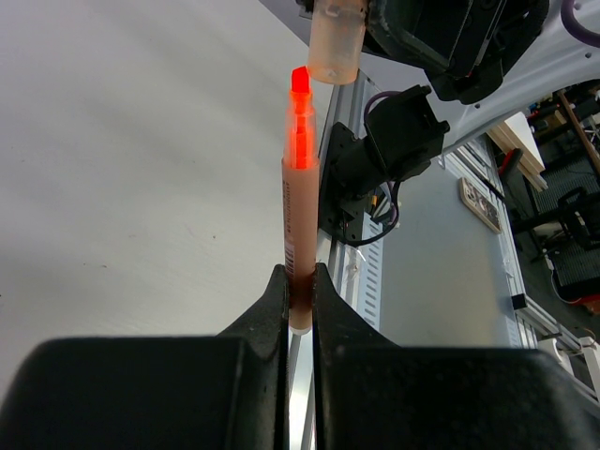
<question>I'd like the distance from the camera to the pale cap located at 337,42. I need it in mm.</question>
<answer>81 mm.</answer>
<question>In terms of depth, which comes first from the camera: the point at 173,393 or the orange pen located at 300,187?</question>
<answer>The point at 173,393.</answer>
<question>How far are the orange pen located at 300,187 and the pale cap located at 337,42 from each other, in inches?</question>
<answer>1.5 in.</answer>
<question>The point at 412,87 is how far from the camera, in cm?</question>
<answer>39.6 cm.</answer>
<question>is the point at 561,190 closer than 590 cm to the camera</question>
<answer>Yes.</answer>
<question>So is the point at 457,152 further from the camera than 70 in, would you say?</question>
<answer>No.</answer>
